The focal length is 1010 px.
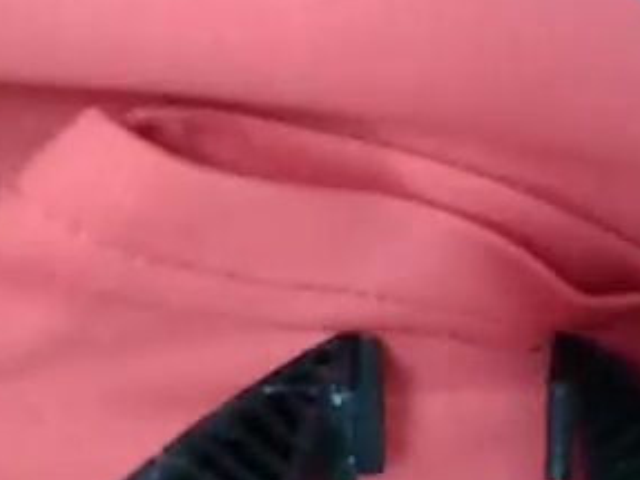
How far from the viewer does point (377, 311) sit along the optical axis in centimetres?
12.4

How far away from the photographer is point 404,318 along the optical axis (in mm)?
124

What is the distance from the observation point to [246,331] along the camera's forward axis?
0.130m

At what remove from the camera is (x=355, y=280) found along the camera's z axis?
0.399 ft

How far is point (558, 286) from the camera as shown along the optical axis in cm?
11.6

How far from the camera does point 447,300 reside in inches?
4.76

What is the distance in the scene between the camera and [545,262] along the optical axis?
11.6 centimetres

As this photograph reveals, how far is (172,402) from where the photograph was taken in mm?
137

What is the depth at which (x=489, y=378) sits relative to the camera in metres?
0.126

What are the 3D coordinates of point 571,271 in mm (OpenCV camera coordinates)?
(29, 4, 116)
